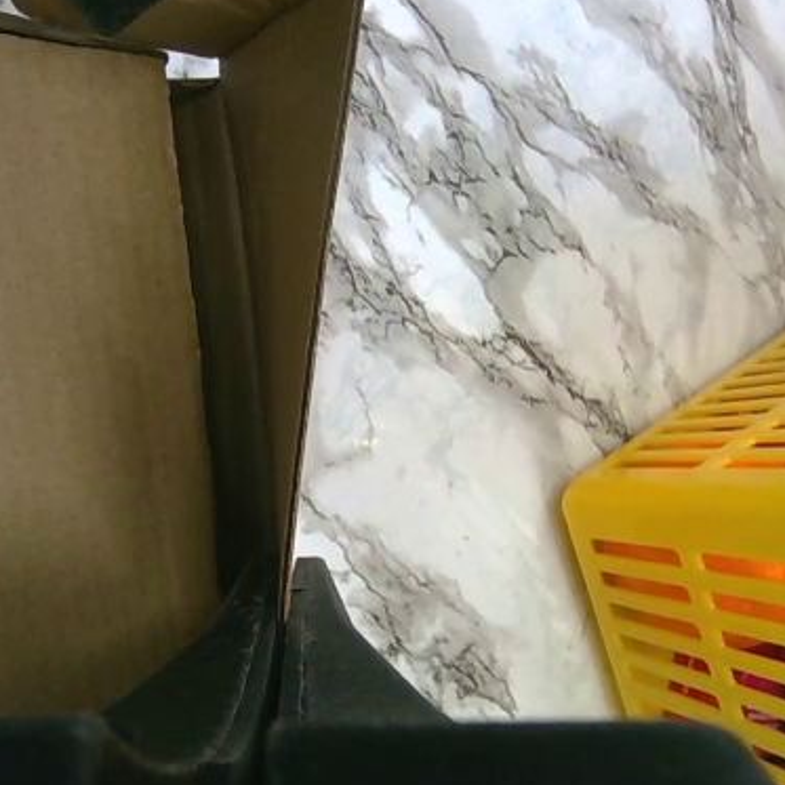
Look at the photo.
To centre the plain brown cardboard paper box at <259, 133> in a zoomed-in view, which direction should the view window pan, left or right? Return JSON.
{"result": "left"}
Which side of the yellow basket at <783, 546> would you tap to send it away from the middle of the picture, right or left? Return JSON.
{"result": "left"}
